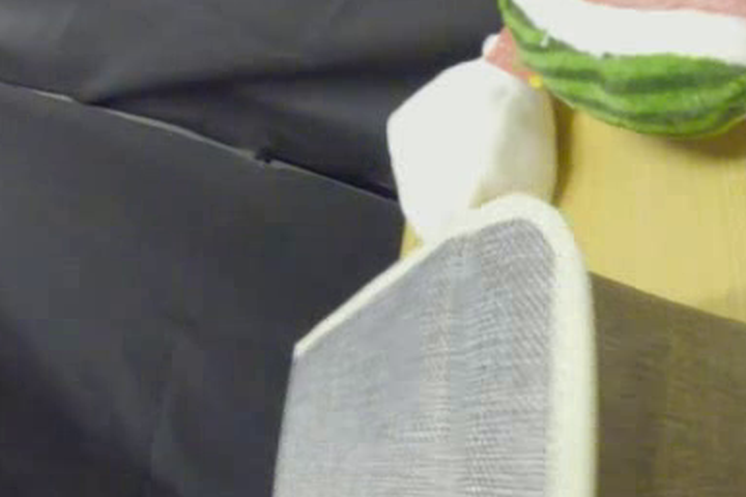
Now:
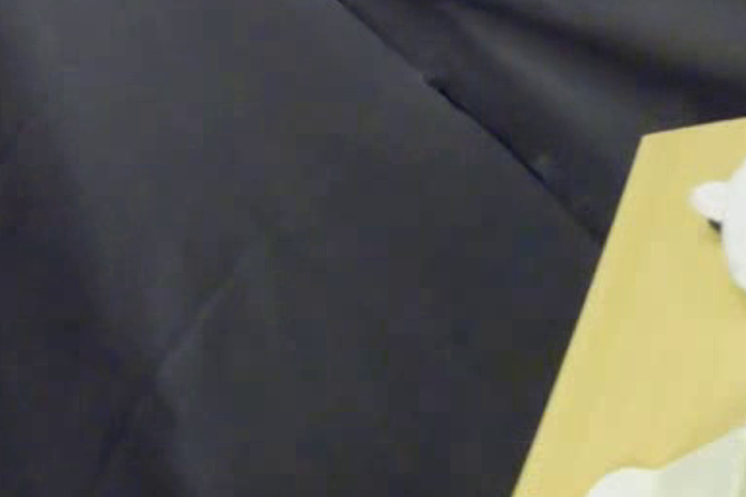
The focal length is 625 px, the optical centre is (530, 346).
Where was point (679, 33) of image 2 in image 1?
[399, 33]
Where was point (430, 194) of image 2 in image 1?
[301, 245]
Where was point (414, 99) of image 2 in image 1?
[252, 173]
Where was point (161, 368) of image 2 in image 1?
[148, 455]
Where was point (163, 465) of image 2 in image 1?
out of view
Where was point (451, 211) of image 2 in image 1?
[326, 253]
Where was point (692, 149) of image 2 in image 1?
hidden
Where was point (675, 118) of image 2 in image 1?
hidden
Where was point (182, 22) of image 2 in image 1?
[48, 186]
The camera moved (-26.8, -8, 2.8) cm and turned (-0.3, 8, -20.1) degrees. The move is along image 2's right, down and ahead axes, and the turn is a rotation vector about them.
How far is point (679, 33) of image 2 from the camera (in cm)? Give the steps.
Match in image 1: (399, 33)
Lens distortion: too large to triangulate
Depth by eye ≈ 63.8 cm
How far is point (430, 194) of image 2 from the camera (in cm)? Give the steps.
Match in image 1: (301, 245)
Lens distortion: too large to triangulate
Depth by eye ≈ 87.8 cm
